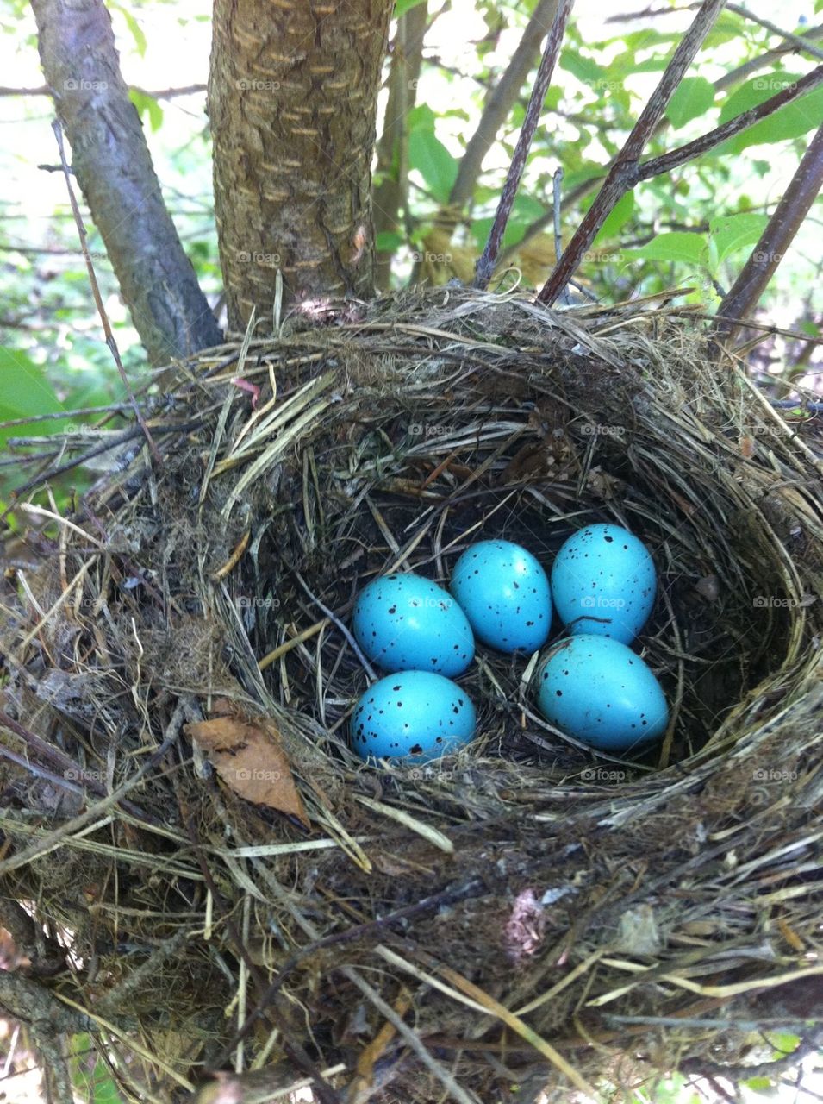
> Can the hand, opened 1 inch, get around the brown leaf located at [249, 759]?
Yes
> Before the grasp: does the speckled blue egg located at [413, 718] fit within a 0.4 inches grip aperture?
No
> The twig located at [95, 291]: how long? No need to be exact.
3 inches
> How long is the brown leaf located at [249, 759]? No need to be exact.
1 inch
> how far away is the twig located at [95, 291] from the camera in this shot
No need to be exact.
8 inches
